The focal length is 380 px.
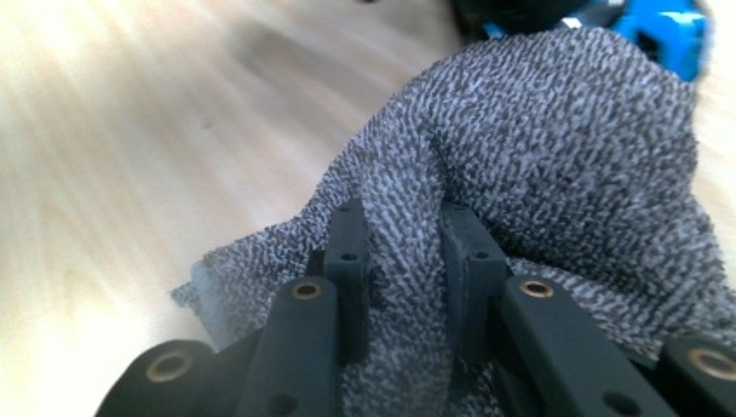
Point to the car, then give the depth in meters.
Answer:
(669, 30), 0.113 meters

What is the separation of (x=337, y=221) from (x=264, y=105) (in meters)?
0.101

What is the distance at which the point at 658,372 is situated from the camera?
0.192 feet

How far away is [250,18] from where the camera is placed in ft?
0.634

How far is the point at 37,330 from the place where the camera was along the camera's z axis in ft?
0.477

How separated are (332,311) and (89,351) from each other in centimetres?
12.7

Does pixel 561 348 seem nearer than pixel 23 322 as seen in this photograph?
Yes

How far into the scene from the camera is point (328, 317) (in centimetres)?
6.2

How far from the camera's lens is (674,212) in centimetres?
7.8

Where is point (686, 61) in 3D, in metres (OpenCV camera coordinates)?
(0.095, -0.044, 0.112)

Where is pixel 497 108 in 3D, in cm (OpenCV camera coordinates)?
(3.1, -2.3, 8.9)

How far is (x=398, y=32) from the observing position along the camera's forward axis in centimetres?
16.9

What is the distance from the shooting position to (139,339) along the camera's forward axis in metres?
0.135

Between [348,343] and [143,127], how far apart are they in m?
0.159

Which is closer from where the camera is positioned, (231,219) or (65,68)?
(231,219)

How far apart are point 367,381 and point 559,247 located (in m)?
0.052

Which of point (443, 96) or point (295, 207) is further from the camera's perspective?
point (295, 207)

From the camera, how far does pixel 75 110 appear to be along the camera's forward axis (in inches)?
7.58
